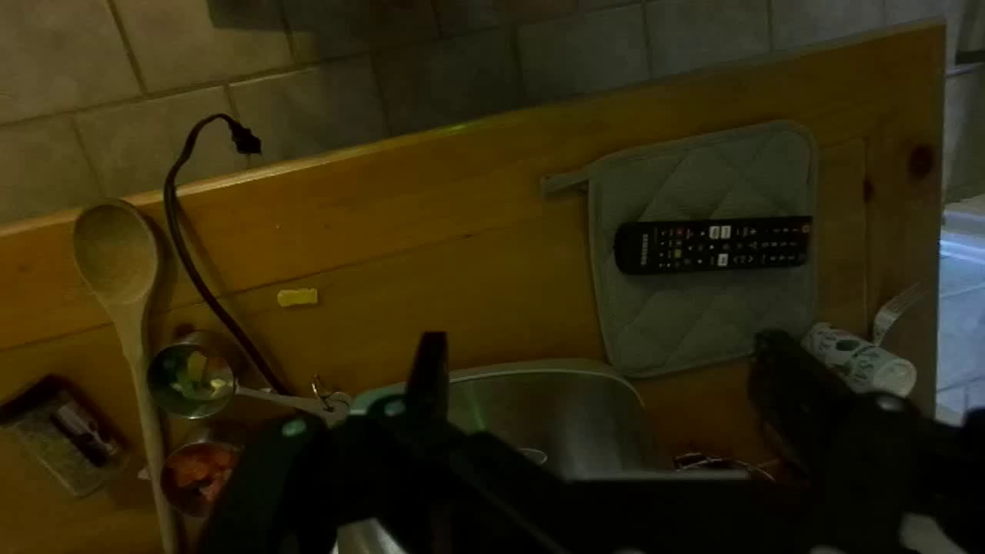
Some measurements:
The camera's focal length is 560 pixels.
Please work out how wide the remote is. Report lengths in cm. -> 4.3 centimeters
How far are the wooden spoon at (118, 255) and the remote at (709, 245) from each other? Report lengths in cm. -> 45.5 centimeters
Along whichever side is longest, how long is the remote? Report lengths in cm. -> 17.3 centimeters
Can you tell me which is farther away, the remote or the wooden spoon? -> The remote
